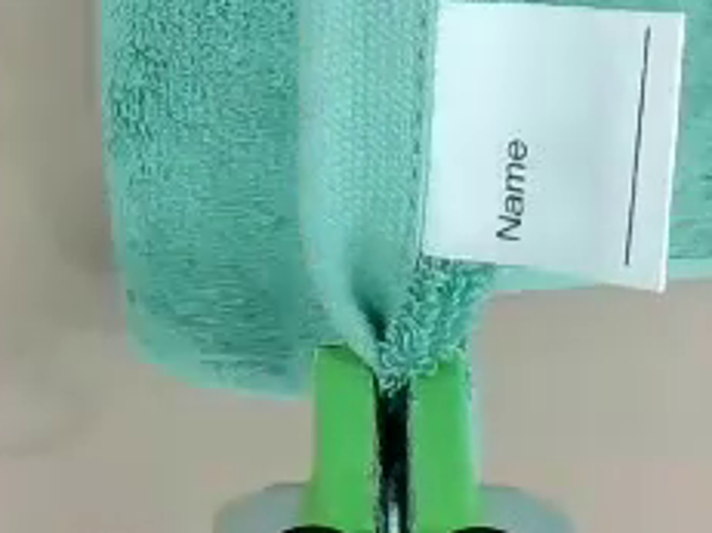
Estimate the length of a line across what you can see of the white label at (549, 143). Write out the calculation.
True span: about 3.0 cm
Edges: (430, 134), (673, 153)
Span in the image = sqrt((673 - 430)^2 + (153 - 134)^2) = 244 px
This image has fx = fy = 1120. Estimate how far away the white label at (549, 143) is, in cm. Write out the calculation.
Distance from the camera = focal length * true span / span in the image = 1120 * 3.0 / 244 = 13.8 cm
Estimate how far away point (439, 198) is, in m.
0.141
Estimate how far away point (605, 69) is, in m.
0.132
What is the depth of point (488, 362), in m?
0.258
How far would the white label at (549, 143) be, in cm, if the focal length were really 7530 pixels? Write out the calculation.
Distance from the camera = focal length * true span / span in the image = 7530 * 3.0 / 244 = 92.6 cm
